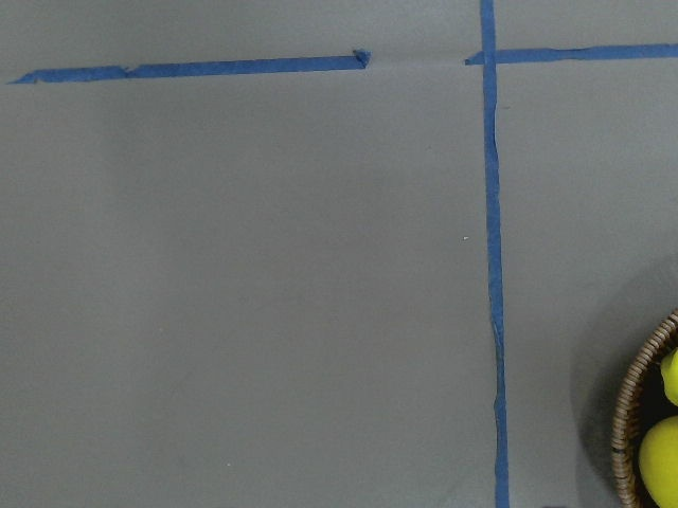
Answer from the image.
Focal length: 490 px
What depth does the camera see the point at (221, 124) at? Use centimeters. ~36.1 cm.
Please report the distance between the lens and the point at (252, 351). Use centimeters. ~36.2 cm.
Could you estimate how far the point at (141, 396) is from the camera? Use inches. ~14.3 in.
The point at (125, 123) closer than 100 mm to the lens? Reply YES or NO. NO.
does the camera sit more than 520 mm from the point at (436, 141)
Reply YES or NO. NO.
